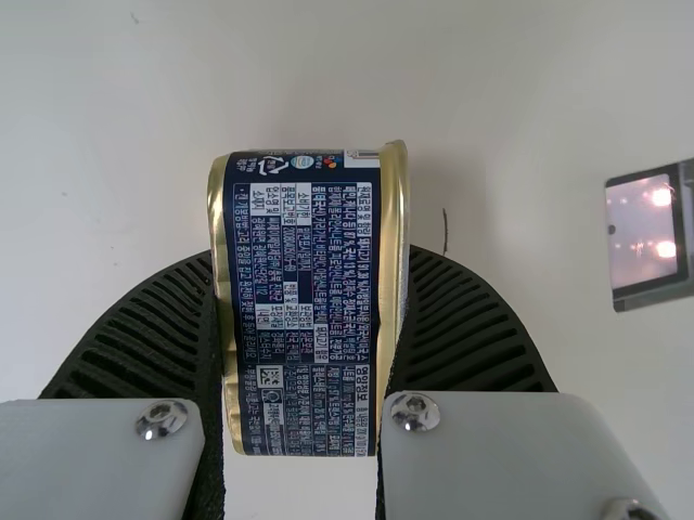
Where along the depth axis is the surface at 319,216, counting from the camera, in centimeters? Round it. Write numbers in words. Ten centimetres.
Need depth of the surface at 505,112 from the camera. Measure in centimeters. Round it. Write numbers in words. Seventeen centimetres.
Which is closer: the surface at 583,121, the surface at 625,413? The surface at 583,121.
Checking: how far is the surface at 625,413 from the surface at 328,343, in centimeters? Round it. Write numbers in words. Eighteen centimetres.
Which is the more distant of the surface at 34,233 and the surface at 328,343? The surface at 34,233.
